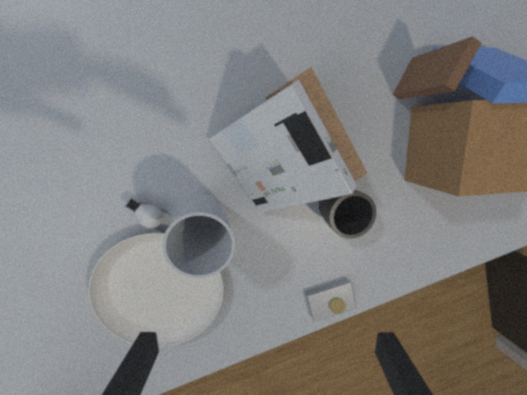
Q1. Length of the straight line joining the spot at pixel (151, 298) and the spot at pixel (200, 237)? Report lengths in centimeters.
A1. 12.3

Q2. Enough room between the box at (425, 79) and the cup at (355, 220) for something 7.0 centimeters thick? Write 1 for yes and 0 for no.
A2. 1

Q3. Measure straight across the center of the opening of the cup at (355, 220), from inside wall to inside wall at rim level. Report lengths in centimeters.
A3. 5.0

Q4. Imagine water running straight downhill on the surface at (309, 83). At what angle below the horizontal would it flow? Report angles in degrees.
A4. 0

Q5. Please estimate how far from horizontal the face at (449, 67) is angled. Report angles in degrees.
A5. 90

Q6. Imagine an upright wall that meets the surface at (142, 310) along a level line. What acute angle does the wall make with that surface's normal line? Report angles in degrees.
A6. 0

